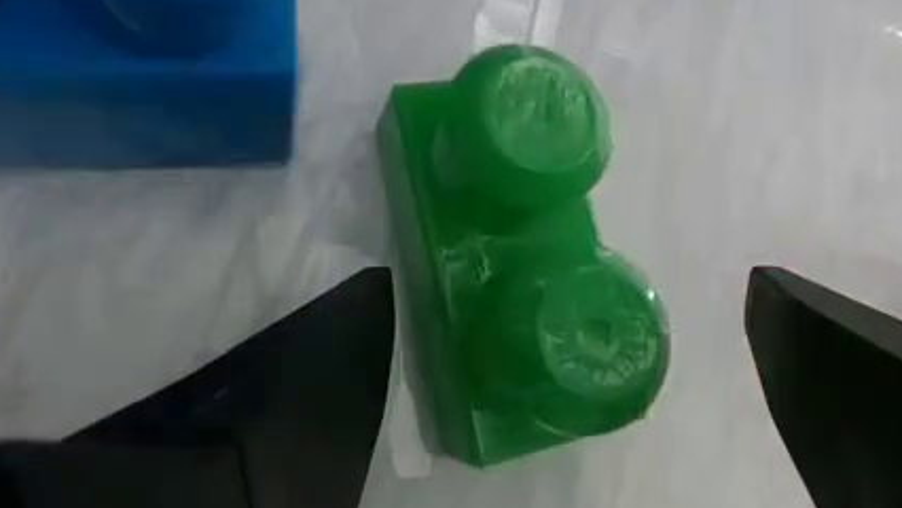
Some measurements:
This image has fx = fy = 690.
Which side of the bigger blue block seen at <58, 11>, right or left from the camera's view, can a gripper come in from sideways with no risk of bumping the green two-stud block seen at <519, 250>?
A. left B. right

A. left

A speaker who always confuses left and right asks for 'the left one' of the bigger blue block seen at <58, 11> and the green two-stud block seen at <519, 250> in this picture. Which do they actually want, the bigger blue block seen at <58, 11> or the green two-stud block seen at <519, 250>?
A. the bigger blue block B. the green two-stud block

B. the green two-stud block

